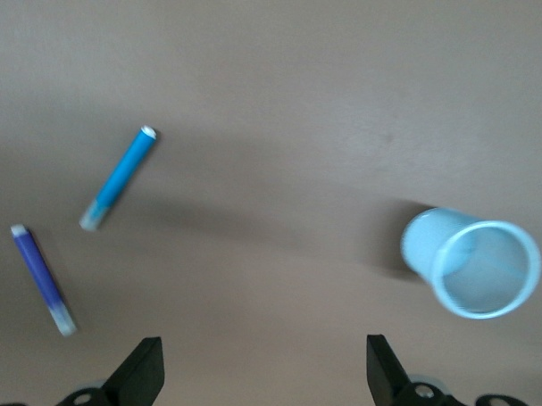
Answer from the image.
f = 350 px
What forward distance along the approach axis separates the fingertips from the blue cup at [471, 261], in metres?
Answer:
Around 0.208 metres.
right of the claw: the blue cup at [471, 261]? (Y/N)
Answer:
Y.
